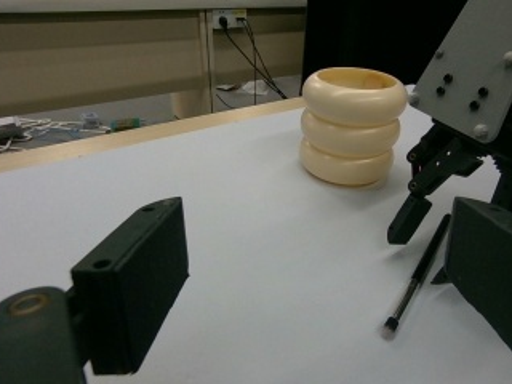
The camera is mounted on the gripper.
the cream ribbed holder at (354, 96) distance from lens	30.3 cm
true width of the cream ribbed holder at (354, 96)	9.4 cm
Distance (the cream ribbed holder at (354, 96), the pen at (420, 272))	15.6 cm
